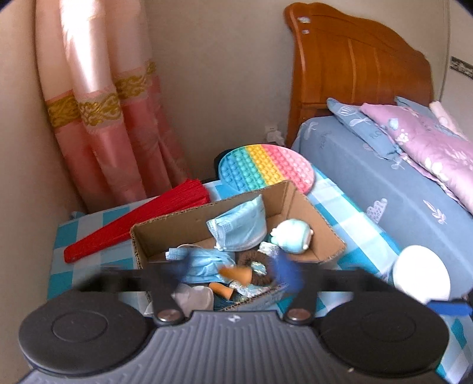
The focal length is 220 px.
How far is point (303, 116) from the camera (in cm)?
98.7
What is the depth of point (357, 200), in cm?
75.7
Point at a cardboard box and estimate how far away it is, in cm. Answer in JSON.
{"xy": [153, 236], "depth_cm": 26.6}
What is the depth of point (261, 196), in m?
0.309
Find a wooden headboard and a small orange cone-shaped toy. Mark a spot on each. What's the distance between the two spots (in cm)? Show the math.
Wooden headboard: pixel (348, 59), depth: about 88.3 cm
Small orange cone-shaped toy: pixel (240, 273), depth: about 24.5 cm
Difference across the image: about 103.2 cm
Depth difference = 88.3 - 24.5 = 63.8 cm
Straight-line distance = sqrt(difference across the image^2 + depth difference^2) = sqrt(103.2^2 + 63.8^2) = 121.3 cm
